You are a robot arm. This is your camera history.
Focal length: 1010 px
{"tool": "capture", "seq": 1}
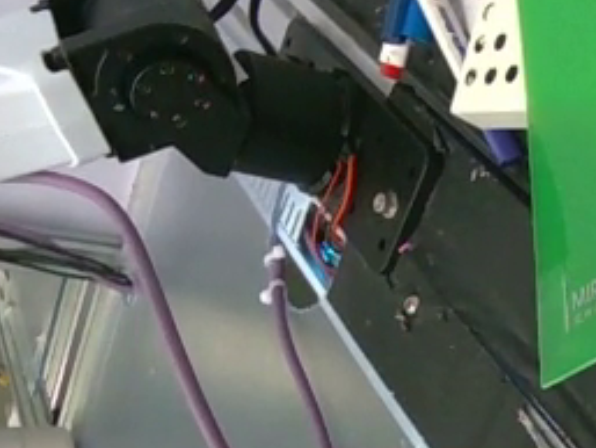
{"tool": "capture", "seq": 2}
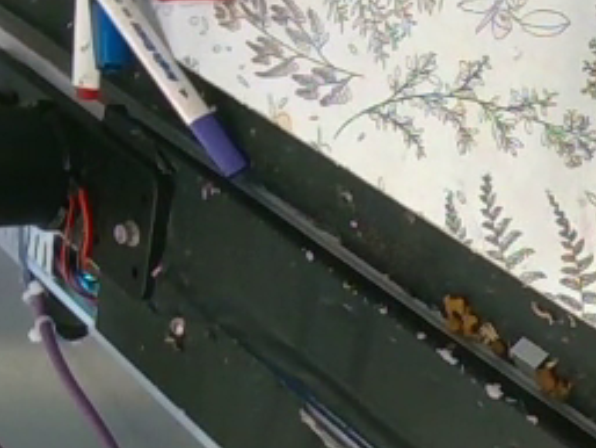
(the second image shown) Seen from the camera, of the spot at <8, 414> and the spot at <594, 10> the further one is the spot at <8, 414>.
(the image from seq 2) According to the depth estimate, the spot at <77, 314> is 24.3 inches from the camera.
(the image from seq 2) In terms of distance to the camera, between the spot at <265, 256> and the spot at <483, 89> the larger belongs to the spot at <265, 256>.
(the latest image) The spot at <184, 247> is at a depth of 20.4 inches.
